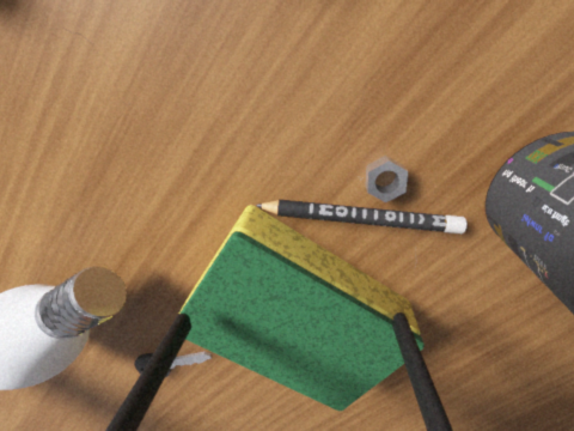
Q: Less than 230 mm between the lens and the pen at pixel (366, 216)? Write 1 for yes and 0 for no.
A: 1
Q: i need the depth for the sponge at pixel (297, 313)
(Unit: millimeters) Reply in plain English.
A: Estimated at 132 mm.
Q: Of the key at pixel (179, 360) and point (102, 281), which is a longer way from the camera? Reply in plain English.
A: The farther one is the key at pixel (179, 360).
Q: What's farther from the viewpoint: the bulb at pixel (36, 328) or point (53, 272)? Reply in plain English.
A: Point (53, 272), it's more distant.
Q: Work out how far the nut at pixel (390, 188) is from the camera's viewpoint. (Unit: millimeters) Reply in plain English.
A: The depth is 128 mm.
Q: How far is the sponge at pixel (297, 313) from the bulb at pixel (36, 328), in millimeters? Reply in plain English.
A: About 116 mm apart.
Q: From where this photo was taken, how far away is point (108, 422), in millimeters? Reply in plain English.
A: That's 248 mm.
